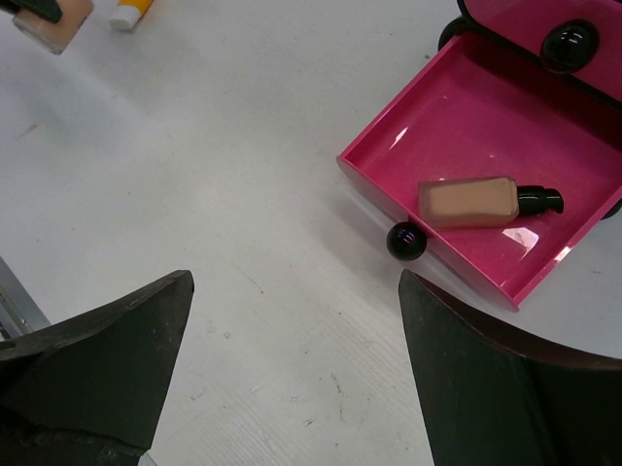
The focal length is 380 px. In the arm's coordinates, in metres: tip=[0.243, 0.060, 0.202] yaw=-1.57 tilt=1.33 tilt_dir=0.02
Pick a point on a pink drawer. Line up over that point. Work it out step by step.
Pink drawer: at (369, 165)
Where the gripper would land: (318, 354)
Error right in the image: about 0.048 m
Error up in the image: about 0.150 m
Image right, in the arm's axes = (cos(yaw), sin(yaw)) = (cos(-1.57), sin(-1.57)) = (0.001, -1.000)
Image up, in the arm's axes = (-sin(yaw), cos(yaw)) = (1.000, 0.001)
Move = error right * image right + error up * image up = 0.048 * (0.001, -1.000) + 0.150 * (1.000, 0.001) = (0.150, -0.048) m
New position = tip + move = (0.243, 0.060) + (0.150, -0.048) = (0.393, 0.012) m
Length of the move = sqrt(0.150^2 + (-0.048)^2) = 0.157 m
Lined up to begin with (within 0.02 m)? 0.157 >= 0.02, so no
